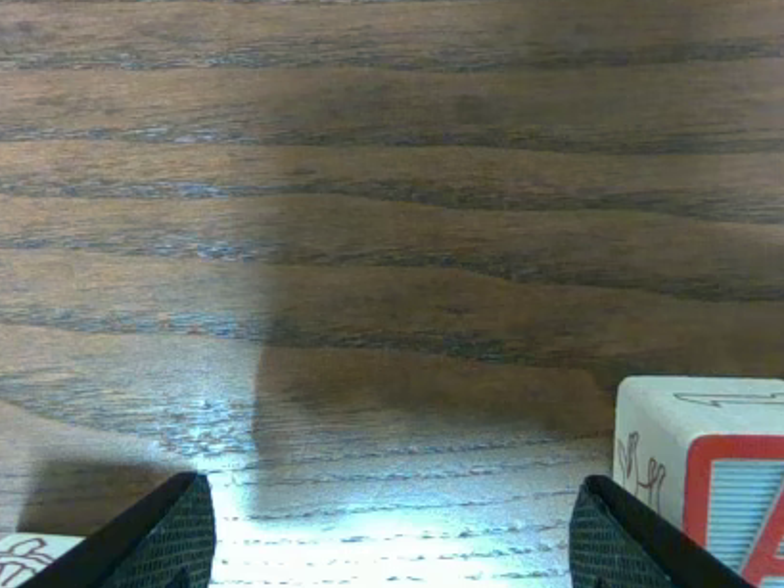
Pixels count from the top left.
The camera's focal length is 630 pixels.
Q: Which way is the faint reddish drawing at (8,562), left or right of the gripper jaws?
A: left
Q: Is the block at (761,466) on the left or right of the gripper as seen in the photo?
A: right
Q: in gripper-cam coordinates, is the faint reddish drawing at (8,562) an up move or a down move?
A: down
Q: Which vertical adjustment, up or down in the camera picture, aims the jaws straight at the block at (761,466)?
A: up
